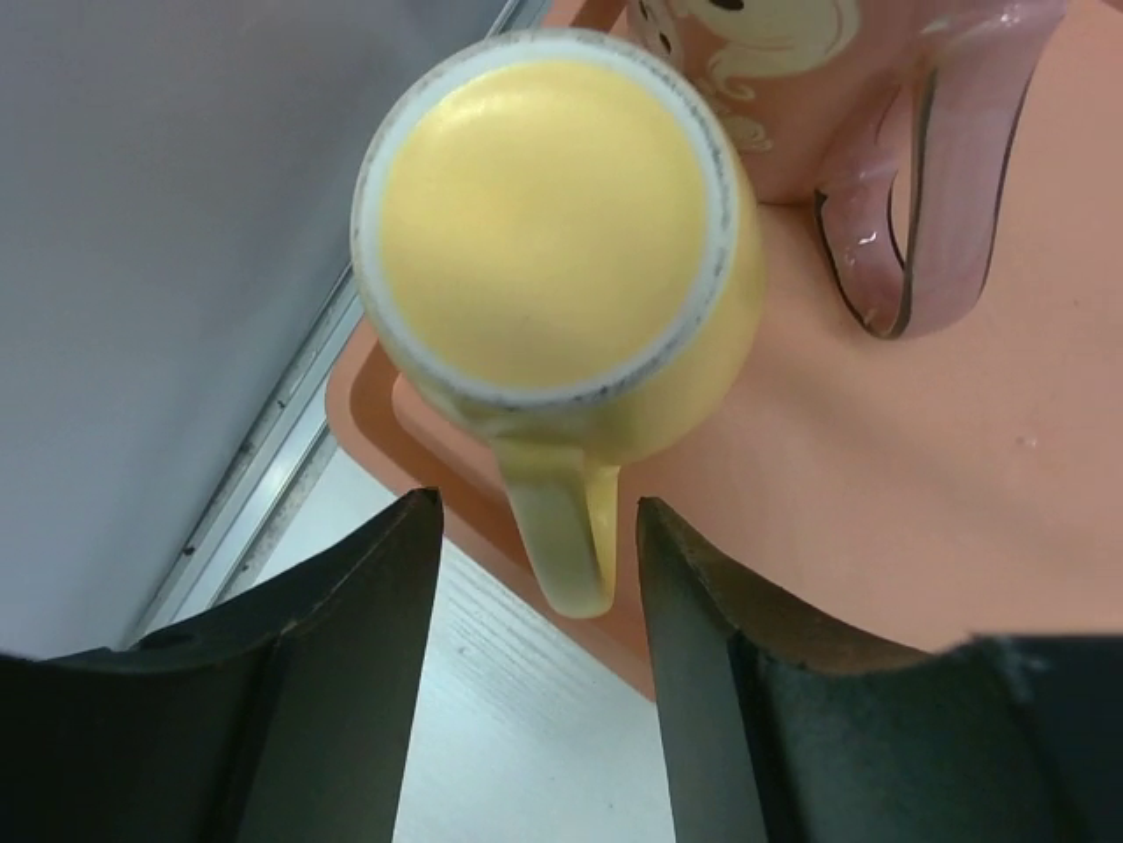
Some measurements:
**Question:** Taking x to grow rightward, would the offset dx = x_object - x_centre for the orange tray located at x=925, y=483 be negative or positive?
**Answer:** Positive

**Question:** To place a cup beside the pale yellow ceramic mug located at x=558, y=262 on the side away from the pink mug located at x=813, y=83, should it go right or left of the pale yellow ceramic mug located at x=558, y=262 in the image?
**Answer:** Left

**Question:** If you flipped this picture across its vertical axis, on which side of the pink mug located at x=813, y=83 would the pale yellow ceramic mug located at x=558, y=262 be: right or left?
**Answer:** Right

